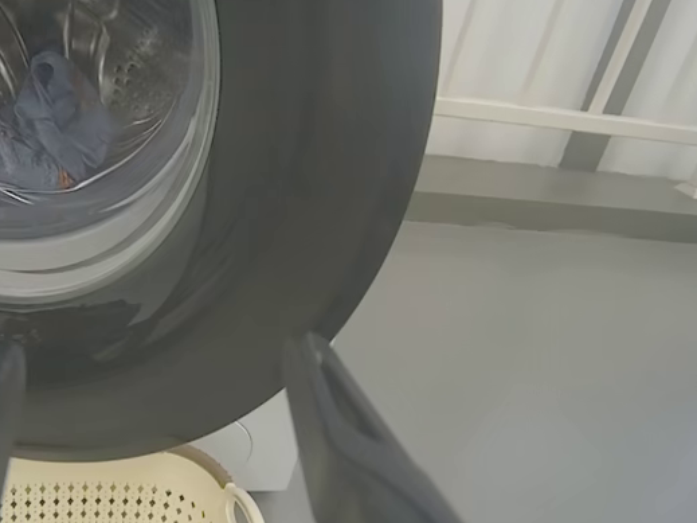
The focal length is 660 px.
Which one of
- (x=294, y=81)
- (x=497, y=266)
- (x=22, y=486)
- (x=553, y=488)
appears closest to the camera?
(x=294, y=81)

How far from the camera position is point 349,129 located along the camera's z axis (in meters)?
0.28

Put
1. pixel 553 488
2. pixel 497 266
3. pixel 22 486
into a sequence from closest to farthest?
1. pixel 22 486
2. pixel 553 488
3. pixel 497 266

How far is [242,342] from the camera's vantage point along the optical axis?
13.05 inches

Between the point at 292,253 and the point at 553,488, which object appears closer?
the point at 292,253

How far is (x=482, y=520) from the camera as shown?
2.469 feet

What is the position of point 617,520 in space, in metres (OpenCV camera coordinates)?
(0.285, 0.285, 0.815)

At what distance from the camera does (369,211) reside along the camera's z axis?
0.945 feet

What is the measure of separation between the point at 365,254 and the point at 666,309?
3.914ft

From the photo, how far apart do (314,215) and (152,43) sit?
0.737 feet

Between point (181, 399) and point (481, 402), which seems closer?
point (181, 399)

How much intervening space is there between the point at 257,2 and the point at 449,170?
141.3 centimetres

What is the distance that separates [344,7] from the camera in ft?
0.84

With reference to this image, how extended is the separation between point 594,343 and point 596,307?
136mm

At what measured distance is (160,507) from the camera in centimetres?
54.6

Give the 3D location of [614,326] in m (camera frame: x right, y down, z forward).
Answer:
(0.432, 0.109, 1.245)

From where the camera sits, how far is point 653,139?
174.6 centimetres

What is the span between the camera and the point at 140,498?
1.770 ft

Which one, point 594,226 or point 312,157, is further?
point 594,226

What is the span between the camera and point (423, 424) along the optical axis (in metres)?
0.88

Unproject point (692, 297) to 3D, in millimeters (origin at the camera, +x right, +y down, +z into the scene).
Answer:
(629, 68, 1425)

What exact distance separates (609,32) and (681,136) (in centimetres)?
33.3

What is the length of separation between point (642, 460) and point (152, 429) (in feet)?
2.47
